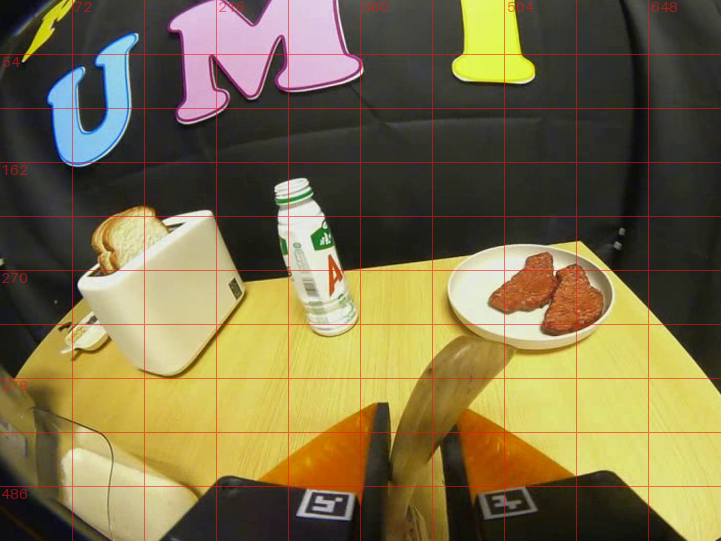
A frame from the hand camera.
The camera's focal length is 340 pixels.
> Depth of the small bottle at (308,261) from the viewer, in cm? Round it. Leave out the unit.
36
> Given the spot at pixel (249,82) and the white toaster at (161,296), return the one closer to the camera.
white toaster at (161,296)
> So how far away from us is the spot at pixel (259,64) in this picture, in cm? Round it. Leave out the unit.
47
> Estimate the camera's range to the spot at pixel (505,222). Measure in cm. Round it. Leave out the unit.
62
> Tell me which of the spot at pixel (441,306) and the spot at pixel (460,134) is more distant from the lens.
spot at pixel (460,134)
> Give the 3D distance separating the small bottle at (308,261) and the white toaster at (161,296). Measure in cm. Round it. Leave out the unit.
20
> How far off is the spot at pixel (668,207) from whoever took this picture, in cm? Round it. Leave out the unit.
48
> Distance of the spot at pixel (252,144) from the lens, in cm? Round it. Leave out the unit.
55
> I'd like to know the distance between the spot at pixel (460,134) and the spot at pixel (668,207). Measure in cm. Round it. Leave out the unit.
52
